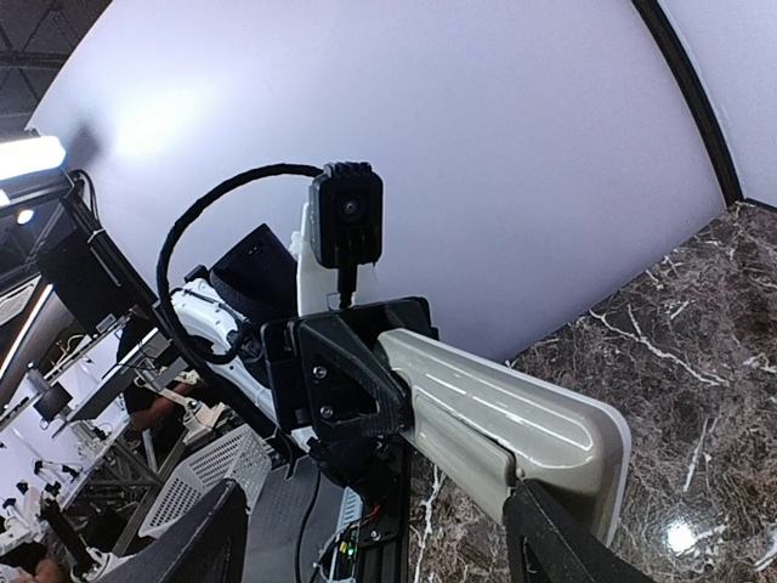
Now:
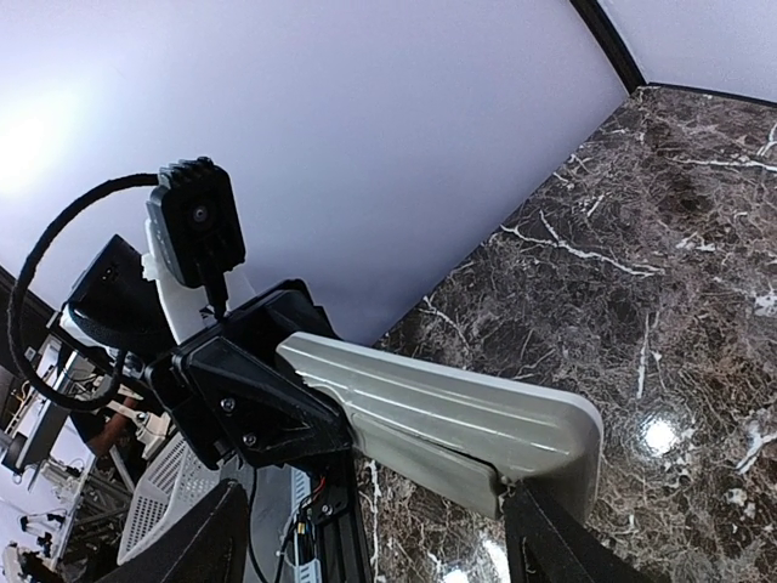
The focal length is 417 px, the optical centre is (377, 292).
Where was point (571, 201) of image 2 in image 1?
[658, 301]
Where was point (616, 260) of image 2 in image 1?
[688, 365]
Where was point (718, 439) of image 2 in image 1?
[744, 538]
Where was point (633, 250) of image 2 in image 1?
[705, 359]
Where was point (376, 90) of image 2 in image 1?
[505, 162]
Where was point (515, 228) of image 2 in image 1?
[602, 316]
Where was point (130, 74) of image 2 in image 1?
[279, 92]
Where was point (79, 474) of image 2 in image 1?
[105, 437]
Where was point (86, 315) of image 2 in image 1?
moved
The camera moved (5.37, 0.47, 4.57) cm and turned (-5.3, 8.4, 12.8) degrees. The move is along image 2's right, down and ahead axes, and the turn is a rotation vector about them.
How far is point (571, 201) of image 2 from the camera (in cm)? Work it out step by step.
Match in image 1: (658, 301)
Lens distortion: too large to triangulate
Depth by eye: about 51.2 cm
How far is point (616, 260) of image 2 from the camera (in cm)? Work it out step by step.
Match in image 1: (688, 365)
Lens distortion: too large to triangulate
Depth by eye: about 39.9 cm
